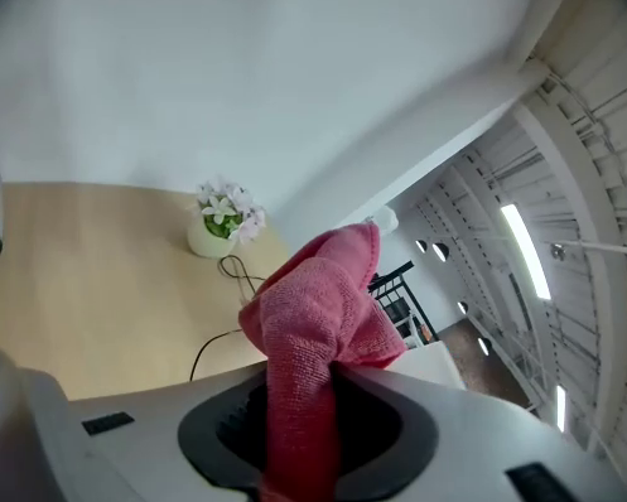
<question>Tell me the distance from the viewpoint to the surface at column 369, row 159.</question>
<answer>102.1 centimeters.</answer>
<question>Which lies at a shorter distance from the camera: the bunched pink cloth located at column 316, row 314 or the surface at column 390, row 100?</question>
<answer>The bunched pink cloth located at column 316, row 314.</answer>
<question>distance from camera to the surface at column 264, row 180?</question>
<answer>78.5 centimeters.</answer>
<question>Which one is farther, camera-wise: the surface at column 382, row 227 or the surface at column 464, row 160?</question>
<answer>The surface at column 464, row 160.</answer>
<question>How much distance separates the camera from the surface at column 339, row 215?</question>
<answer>112.6 centimeters.</answer>
